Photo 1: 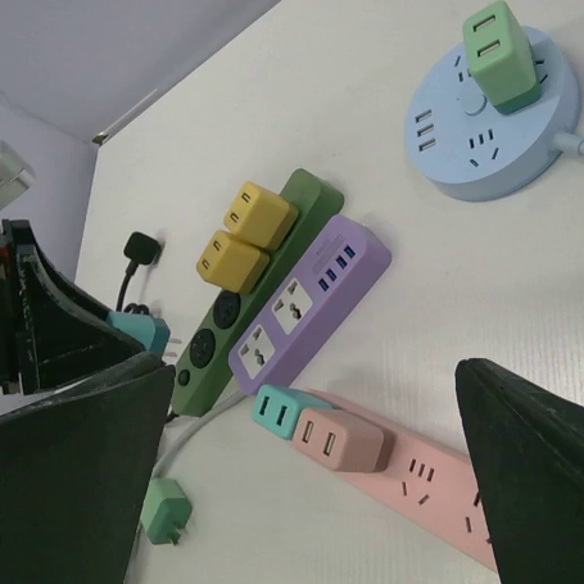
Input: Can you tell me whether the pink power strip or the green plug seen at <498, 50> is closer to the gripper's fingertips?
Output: The pink power strip.
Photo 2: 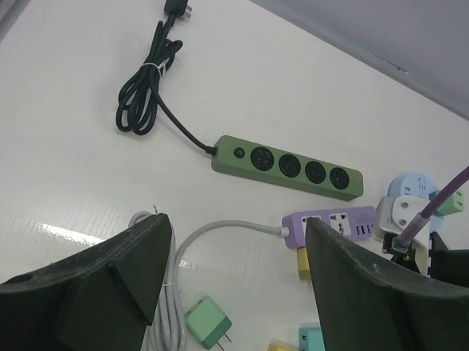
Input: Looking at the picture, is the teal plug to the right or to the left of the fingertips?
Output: Left.
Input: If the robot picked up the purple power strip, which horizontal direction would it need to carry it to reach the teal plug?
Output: Left.
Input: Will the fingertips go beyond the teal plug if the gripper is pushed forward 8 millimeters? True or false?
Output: False.
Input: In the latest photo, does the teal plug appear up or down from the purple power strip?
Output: Down.
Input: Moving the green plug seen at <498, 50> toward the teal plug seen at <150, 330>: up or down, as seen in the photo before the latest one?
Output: Down.
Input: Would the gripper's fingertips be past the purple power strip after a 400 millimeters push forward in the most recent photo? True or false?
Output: True.
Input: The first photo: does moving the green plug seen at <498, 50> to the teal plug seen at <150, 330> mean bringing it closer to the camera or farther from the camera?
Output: Farther.
